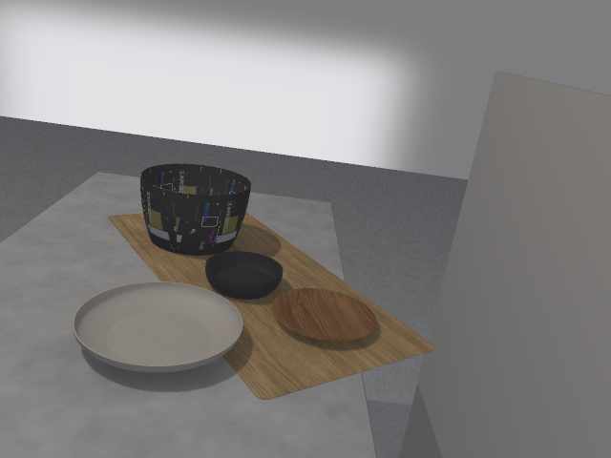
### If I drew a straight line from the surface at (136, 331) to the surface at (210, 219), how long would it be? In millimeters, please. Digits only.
275

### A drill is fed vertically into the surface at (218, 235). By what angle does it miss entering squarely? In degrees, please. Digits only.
76

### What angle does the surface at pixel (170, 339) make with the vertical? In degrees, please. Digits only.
90

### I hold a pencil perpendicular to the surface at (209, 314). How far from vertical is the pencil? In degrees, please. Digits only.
23

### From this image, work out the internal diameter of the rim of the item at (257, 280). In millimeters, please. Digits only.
122

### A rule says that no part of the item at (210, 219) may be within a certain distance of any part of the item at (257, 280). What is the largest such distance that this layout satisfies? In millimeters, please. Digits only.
51

